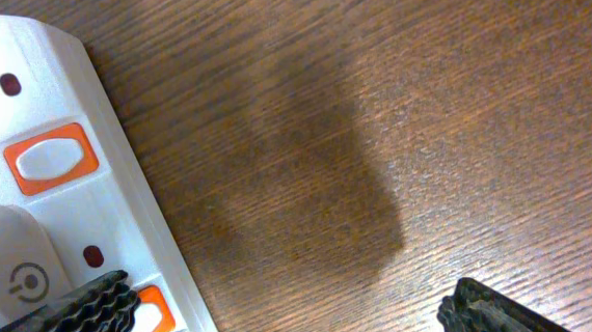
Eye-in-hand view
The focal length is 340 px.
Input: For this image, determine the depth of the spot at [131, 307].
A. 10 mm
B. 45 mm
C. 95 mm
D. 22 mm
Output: C
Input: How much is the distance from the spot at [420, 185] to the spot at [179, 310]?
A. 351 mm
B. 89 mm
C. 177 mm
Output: B
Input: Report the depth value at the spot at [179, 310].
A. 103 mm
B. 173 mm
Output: A
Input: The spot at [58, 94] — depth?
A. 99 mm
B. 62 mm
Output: A
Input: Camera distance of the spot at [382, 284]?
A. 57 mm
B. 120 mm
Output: B
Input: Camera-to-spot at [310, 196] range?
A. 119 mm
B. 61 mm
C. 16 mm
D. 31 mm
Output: A
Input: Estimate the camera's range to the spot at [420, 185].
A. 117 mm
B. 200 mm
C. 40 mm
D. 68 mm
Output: A
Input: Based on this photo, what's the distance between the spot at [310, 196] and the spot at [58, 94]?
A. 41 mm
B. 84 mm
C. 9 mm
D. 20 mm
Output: B
